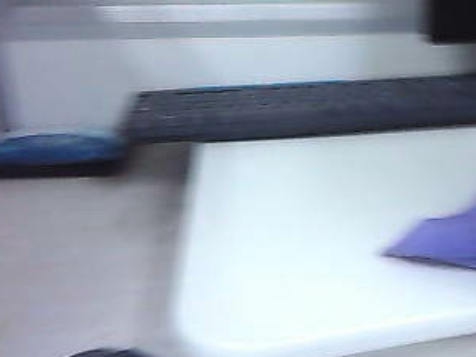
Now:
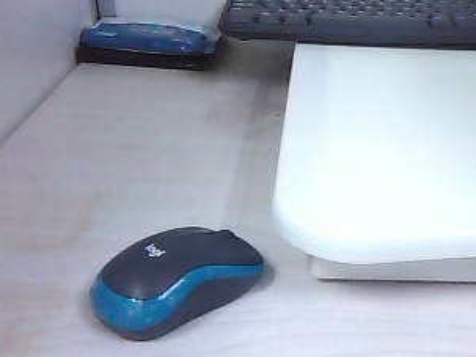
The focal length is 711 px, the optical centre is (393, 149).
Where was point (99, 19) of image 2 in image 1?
[2, 134]
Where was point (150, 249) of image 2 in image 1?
out of view
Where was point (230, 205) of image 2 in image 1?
[138, 318]
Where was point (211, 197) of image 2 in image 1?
[119, 311]
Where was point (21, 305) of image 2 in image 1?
out of view
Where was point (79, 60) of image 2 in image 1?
out of view
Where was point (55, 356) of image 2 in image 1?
out of view
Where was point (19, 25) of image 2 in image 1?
out of view
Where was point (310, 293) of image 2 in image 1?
out of view
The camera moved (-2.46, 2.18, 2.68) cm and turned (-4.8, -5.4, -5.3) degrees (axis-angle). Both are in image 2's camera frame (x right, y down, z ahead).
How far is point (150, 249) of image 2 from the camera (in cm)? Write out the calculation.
Match in image 1: out of view, so can't triangulate
Depth ≈ 37.5 cm
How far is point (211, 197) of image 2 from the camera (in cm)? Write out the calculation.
Match in image 1: (119, 311)
Lens distortion: small
With the camera's turn undone = (119, 311) rotated by (4.8, 5.4, 5.3) degrees = (186, 224)
Disparity in y = 224 - 197 = 27 px
Pixels from centre = 224 - 149 = 75 px
Depth = (focal length * move down - pixels from centre * move ahead) / disparity = (711 * 2.18 - 75 * 2.68) / 27 = (1549.98 - 201) / 27 = 1348.98 / 27 = 50.0 cm
